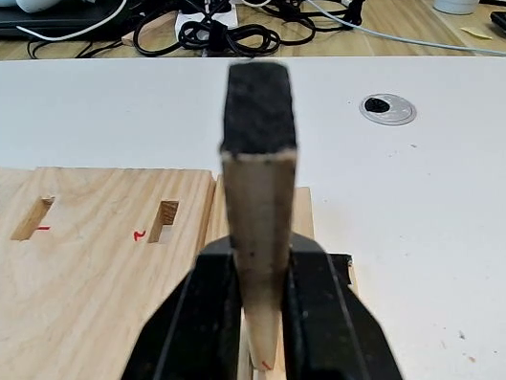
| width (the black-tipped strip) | 14 mm. |
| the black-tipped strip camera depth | 55 mm. |
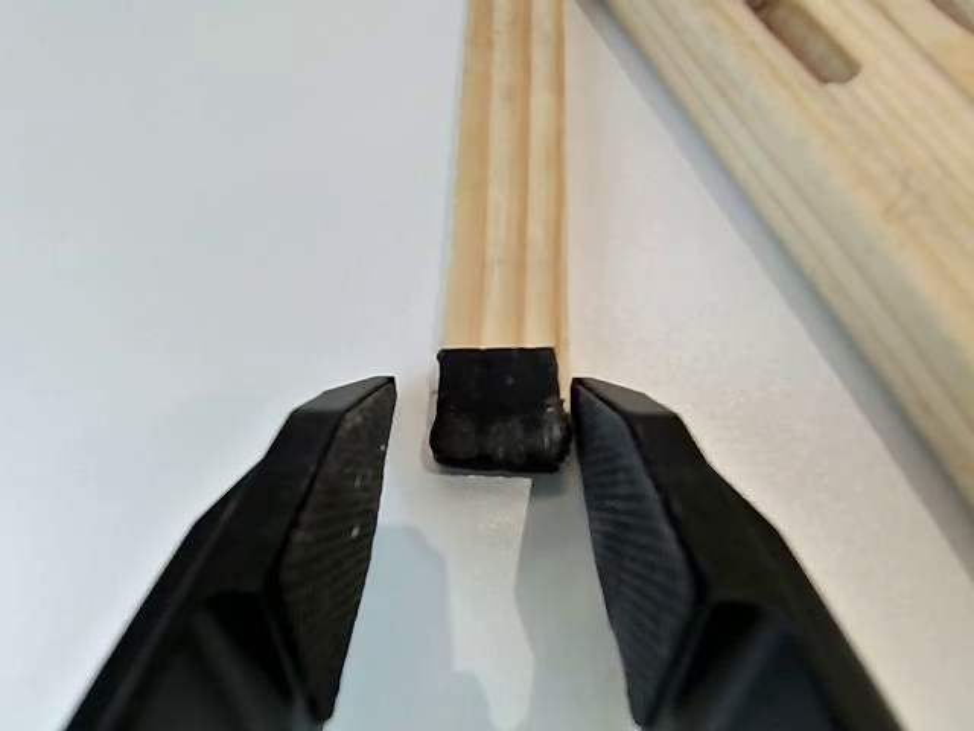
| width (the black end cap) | 26 mm. |
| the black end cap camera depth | 93 mm. |
